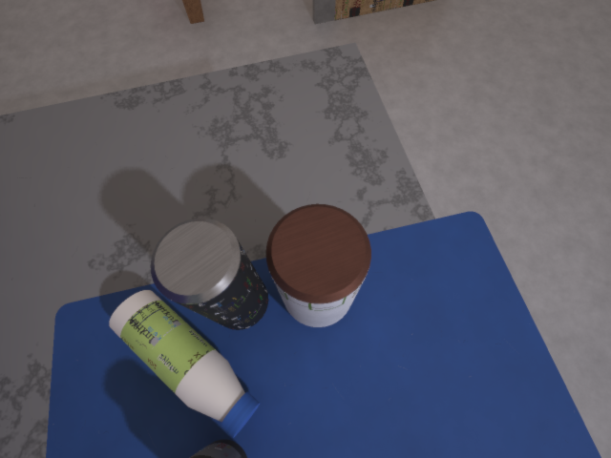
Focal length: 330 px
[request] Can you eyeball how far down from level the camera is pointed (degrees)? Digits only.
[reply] 67
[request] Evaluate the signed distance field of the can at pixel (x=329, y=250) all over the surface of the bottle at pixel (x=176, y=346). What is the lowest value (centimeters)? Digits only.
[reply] 6
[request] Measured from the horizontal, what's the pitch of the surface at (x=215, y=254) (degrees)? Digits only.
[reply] 0
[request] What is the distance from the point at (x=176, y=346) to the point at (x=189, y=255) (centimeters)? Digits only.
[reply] 11
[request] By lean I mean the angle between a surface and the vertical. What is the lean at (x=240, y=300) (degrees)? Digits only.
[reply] 0
